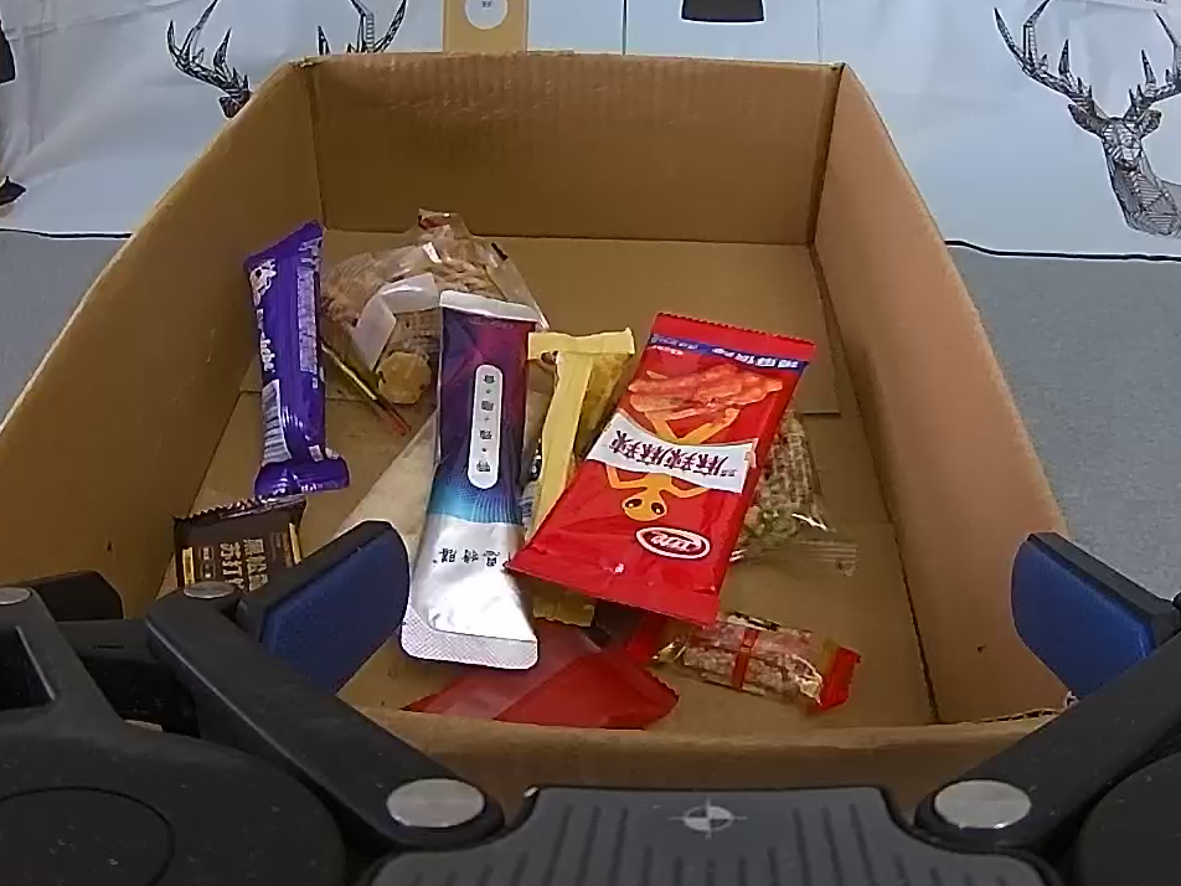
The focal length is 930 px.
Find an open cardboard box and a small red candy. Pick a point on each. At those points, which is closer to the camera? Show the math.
Open cardboard box: at (882, 256), depth ≈ 36.0 cm
Small red candy: at (758, 659), depth ≈ 26.9 cm
Comparison: 26.9 < 36.0
Closer to the camera: small red candy
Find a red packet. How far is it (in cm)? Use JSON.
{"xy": [686, 460], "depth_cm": 30.5}
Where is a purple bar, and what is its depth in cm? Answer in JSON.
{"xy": [289, 361], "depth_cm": 33.9}
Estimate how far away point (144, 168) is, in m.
0.575
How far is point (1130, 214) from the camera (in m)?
0.605
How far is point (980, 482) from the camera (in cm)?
24.6
